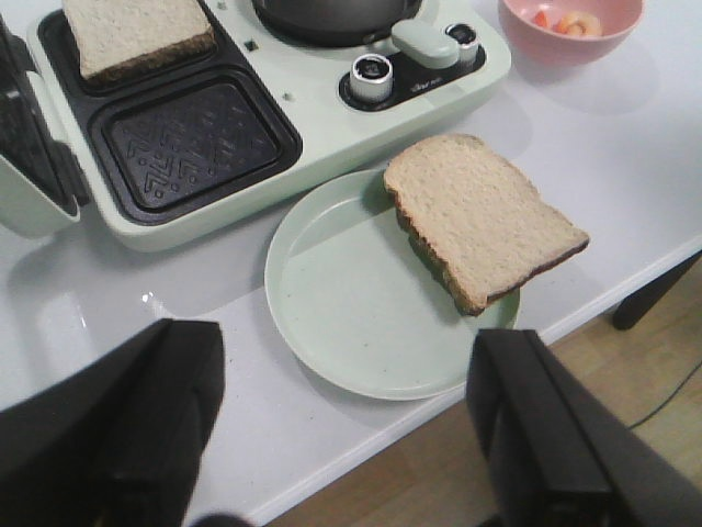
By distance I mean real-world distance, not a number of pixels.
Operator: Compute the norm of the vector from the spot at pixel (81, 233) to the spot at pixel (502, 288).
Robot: Straight line: 0.320 m.
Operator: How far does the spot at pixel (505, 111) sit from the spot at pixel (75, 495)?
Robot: Estimated: 0.496 m.
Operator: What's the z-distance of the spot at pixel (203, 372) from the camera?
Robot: Roughly 0.097 m from the viewpoint.
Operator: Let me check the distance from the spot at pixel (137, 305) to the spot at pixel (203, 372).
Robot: They're about 0.323 m apart.
